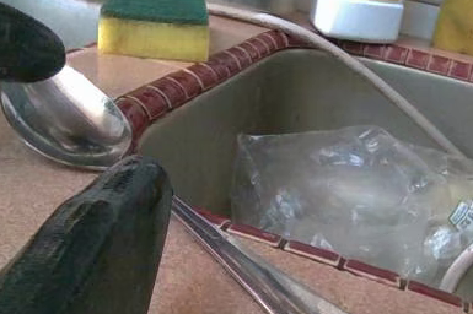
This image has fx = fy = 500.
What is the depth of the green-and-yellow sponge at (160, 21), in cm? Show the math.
Actual size ≈ 6.5 cm
Endpoints: (99, 14), (208, 28)
Size in the image = √((208 − 99)² + (28 − 14)²) = 110 px
Distance = focal length × actual size ÷ size in the image = 500 × 6.5 ÷ 110 = 29.5 cm
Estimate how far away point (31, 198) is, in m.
0.155
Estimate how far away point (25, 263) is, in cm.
6.2
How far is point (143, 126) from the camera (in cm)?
24.0
